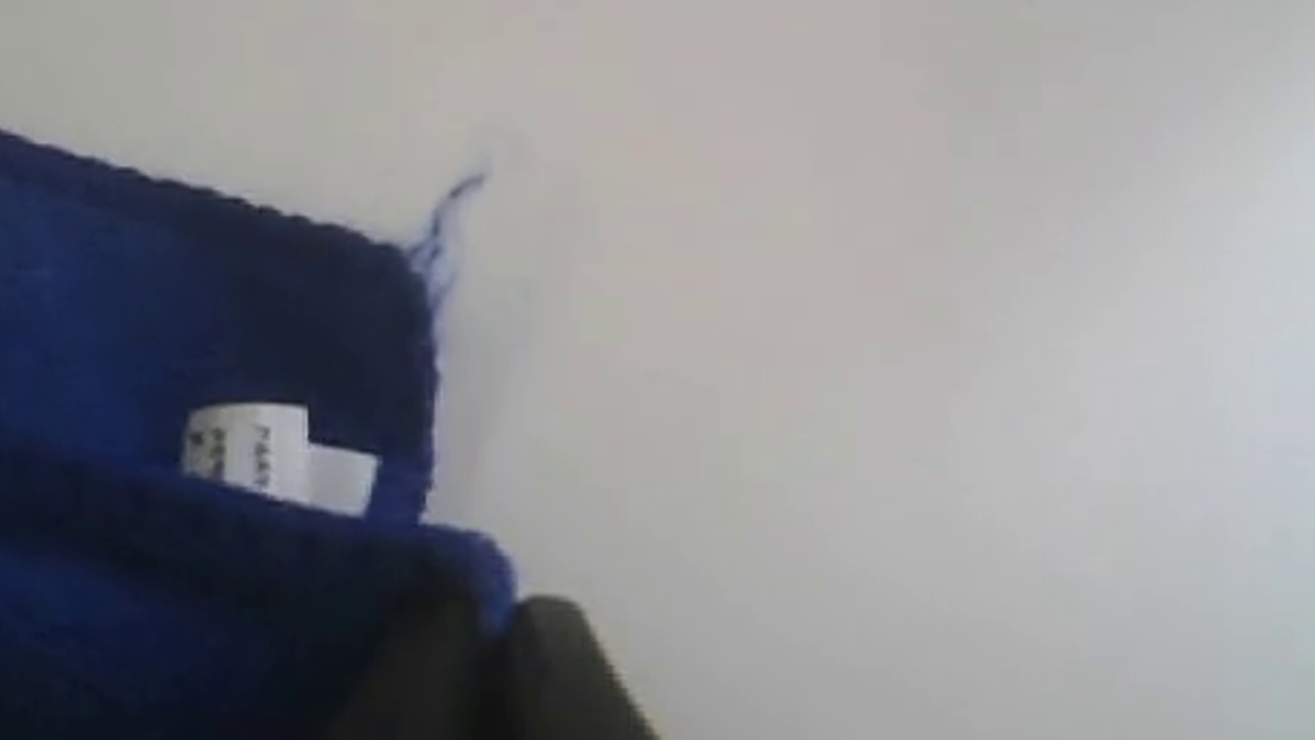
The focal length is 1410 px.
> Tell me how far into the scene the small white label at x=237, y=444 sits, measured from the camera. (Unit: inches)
5.8 in.
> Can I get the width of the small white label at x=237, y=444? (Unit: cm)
1.3 cm.
